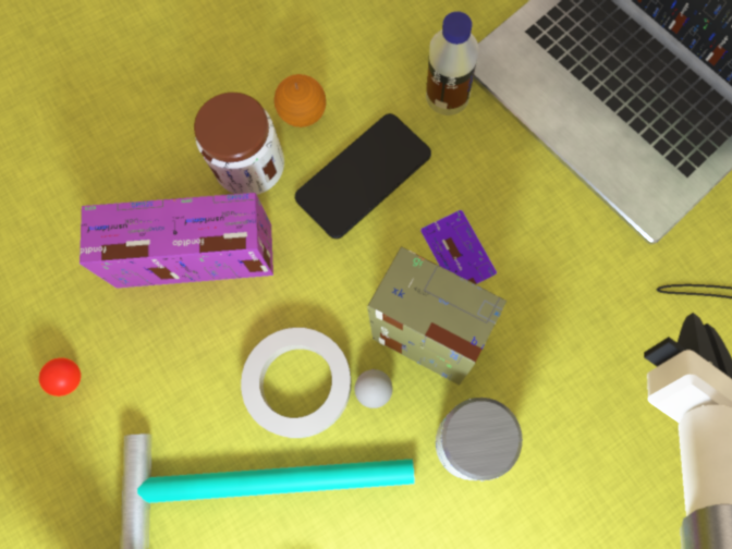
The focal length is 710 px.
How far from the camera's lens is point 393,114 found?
84.2cm

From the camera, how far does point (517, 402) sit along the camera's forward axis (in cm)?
75.4

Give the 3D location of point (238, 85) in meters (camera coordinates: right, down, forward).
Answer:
(-0.154, -0.228, 0.870)

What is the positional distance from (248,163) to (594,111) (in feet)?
1.33

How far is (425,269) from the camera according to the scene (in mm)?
632

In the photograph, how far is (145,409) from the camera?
2.524 ft

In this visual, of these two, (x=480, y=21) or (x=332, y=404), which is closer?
(x=332, y=404)

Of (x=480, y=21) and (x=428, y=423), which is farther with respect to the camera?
(x=480, y=21)

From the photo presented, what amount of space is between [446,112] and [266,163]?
0.23m

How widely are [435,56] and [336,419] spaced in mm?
398

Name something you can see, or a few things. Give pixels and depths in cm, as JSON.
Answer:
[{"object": "box", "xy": [432, 315], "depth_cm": 62.0}, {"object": "ball", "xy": [59, 377], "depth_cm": 74.4}]

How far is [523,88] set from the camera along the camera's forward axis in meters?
0.84

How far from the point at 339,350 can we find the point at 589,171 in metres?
0.35

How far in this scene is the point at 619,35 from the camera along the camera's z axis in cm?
85.4

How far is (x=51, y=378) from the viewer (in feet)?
2.44

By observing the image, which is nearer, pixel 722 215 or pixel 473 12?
pixel 722 215

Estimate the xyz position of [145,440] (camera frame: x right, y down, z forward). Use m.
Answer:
(-0.224, 0.169, 0.739)

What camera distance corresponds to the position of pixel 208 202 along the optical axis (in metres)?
0.72
